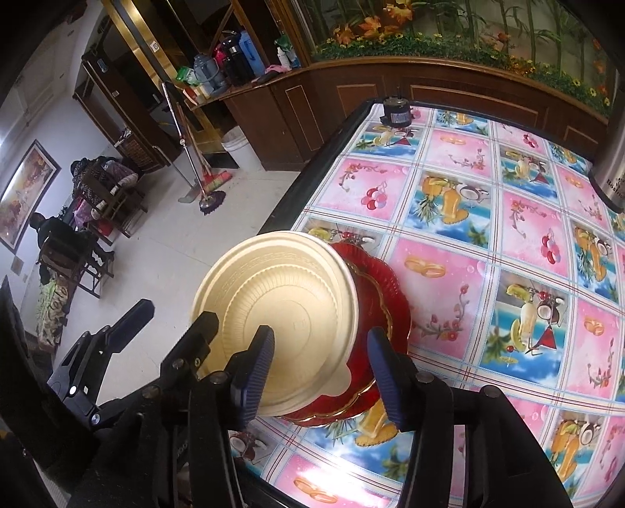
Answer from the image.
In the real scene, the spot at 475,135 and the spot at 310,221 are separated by 15 inches, point to point.
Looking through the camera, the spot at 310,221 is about 14 inches away.
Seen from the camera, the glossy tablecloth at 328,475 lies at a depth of 7 inches.
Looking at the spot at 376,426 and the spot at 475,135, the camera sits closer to the spot at 376,426.
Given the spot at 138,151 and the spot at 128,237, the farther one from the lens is the spot at 138,151.
